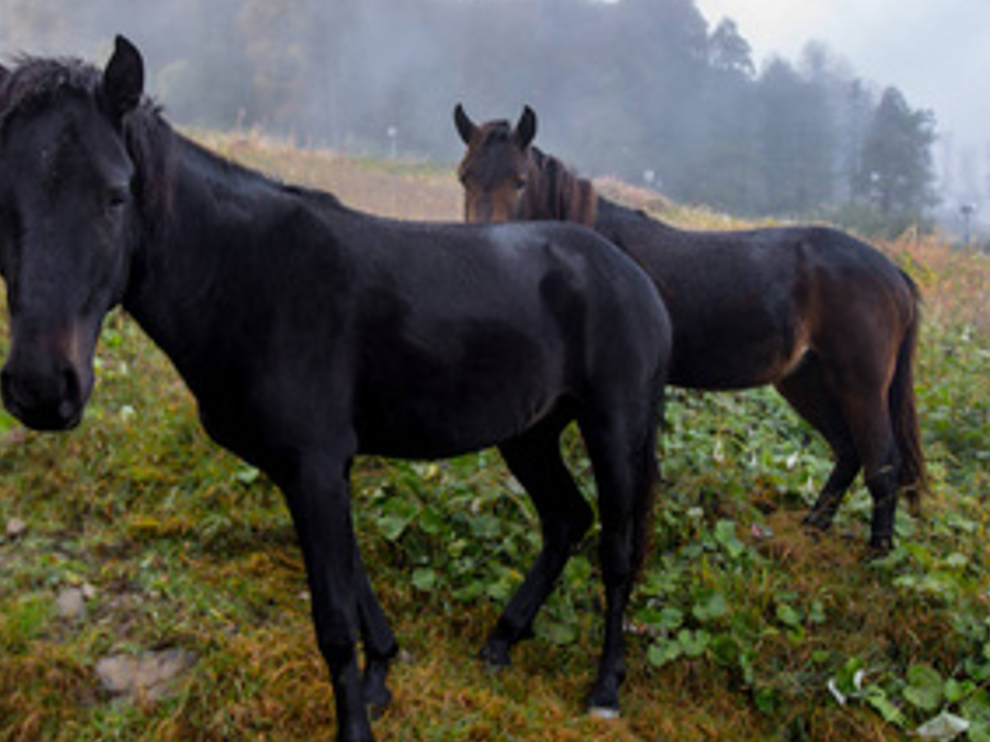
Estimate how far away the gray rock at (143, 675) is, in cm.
275.0
